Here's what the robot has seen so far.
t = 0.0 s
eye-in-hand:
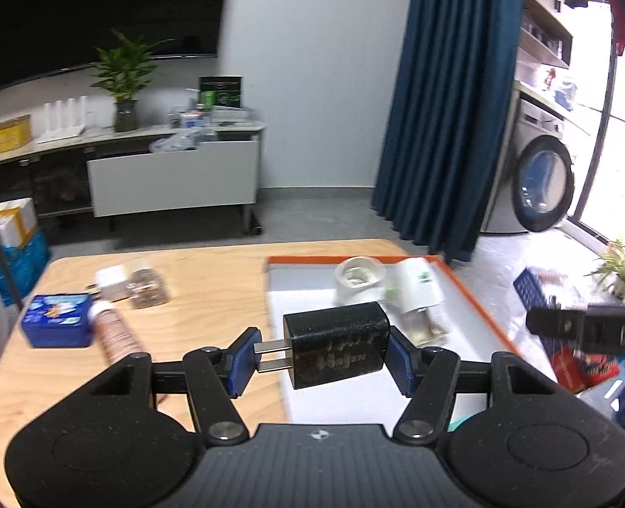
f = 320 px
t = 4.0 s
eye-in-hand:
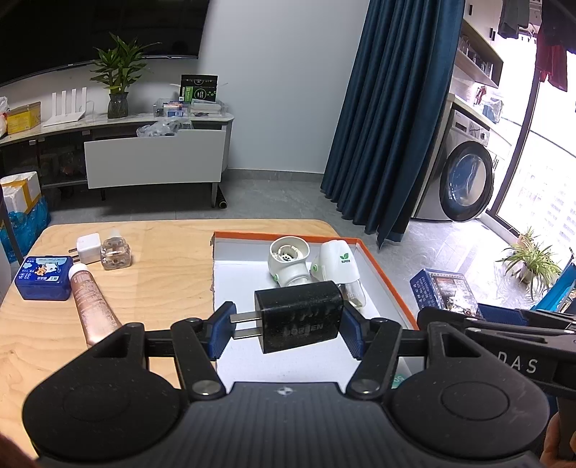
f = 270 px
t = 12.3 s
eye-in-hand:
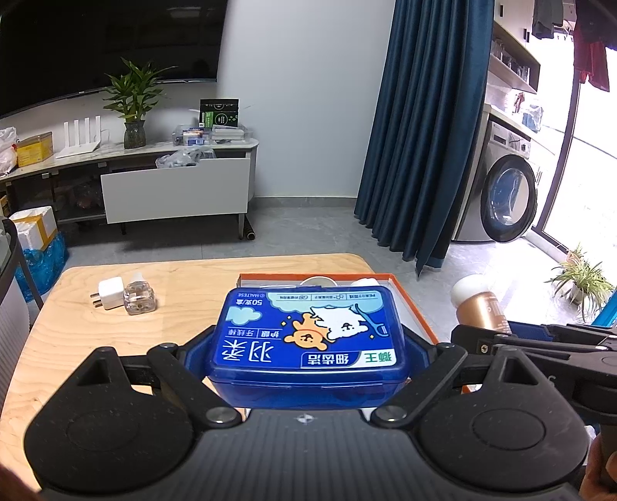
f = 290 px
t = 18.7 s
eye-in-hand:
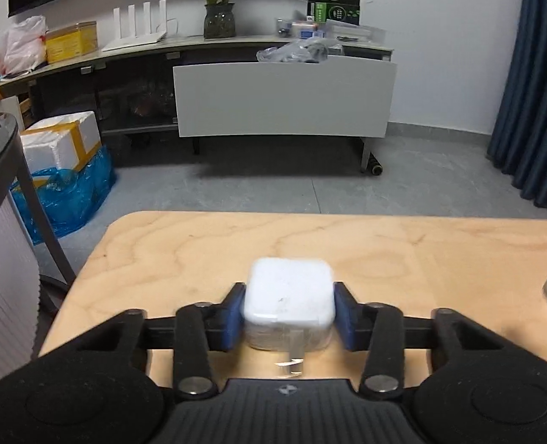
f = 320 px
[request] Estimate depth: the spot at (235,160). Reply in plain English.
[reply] The z-distance from the camera to the spot at (235,160) is 1115 mm.
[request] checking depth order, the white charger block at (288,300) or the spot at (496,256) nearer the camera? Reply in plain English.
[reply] The white charger block at (288,300) and the spot at (496,256) differ in depth, and the closer of them is the white charger block at (288,300).
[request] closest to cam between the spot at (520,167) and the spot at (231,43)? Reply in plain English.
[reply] Between the spot at (520,167) and the spot at (231,43), the one that comes first in depth is the spot at (231,43).
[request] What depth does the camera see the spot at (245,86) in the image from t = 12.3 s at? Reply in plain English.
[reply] The spot at (245,86) in the image from t = 12.3 s appears at a camera distance of 1226 mm.
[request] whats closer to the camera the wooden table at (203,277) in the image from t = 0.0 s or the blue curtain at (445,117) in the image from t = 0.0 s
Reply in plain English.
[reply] The nearer to the camera, of the wooden table at (203,277) in the image from t = 0.0 s and the blue curtain at (445,117) in the image from t = 0.0 s, is the wooden table.
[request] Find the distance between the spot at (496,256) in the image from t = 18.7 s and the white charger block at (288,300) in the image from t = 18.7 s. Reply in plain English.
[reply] Going straight from the spot at (496,256) in the image from t = 18.7 s to the white charger block at (288,300) in the image from t = 18.7 s covers 169 mm.
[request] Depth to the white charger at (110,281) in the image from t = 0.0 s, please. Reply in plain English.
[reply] The image puts the white charger at (110,281) in the image from t = 0.0 s at a depth of 324 mm.
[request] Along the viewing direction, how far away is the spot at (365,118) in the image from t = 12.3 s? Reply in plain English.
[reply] The spot at (365,118) in the image from t = 12.3 s lies at roughly 1497 mm from the camera.
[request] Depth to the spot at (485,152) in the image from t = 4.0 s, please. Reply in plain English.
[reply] The spot at (485,152) in the image from t = 4.0 s is at a depth of 1077 mm.
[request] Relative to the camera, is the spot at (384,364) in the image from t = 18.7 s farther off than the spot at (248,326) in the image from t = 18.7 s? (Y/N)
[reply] N
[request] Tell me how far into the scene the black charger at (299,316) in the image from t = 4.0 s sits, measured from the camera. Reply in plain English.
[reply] The distance from the camera to the black charger at (299,316) in the image from t = 4.0 s is 126 mm.
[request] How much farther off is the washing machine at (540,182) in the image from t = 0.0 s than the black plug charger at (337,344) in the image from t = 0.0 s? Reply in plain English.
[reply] Along the optical axis, the washing machine at (540,182) in the image from t = 0.0 s is offset behind the black plug charger at (337,344) in the image from t = 0.0 s by 1270 mm.
